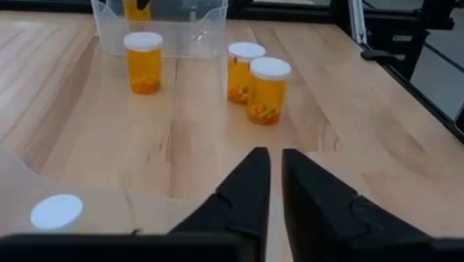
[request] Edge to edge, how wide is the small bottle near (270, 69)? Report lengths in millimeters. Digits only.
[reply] 38
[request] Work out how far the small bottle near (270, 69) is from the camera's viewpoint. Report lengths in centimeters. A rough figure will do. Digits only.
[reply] 39
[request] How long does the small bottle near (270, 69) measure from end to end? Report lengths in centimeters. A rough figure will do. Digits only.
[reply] 8
